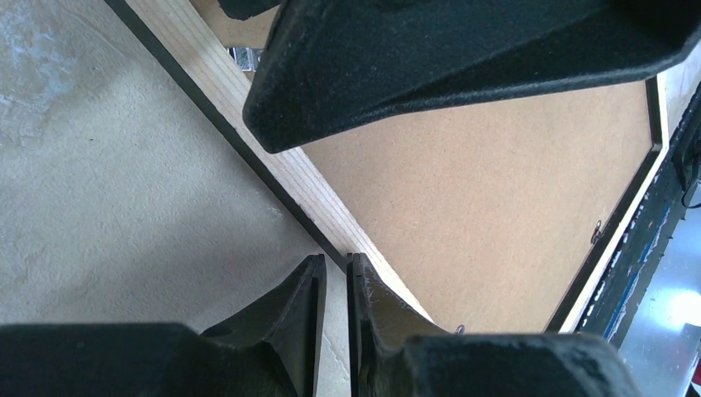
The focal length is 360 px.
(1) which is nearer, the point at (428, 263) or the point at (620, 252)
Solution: point at (428, 263)
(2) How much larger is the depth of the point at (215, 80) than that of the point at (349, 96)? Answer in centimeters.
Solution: 5.0
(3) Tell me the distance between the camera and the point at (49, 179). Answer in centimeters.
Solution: 10.4
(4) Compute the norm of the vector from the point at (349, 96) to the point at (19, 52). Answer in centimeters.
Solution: 9.8
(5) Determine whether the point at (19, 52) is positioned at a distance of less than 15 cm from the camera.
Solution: yes
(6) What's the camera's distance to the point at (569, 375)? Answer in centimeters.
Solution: 3.0
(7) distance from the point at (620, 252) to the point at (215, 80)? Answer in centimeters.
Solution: 43.6
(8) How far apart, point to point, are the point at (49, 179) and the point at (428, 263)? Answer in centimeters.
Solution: 16.6
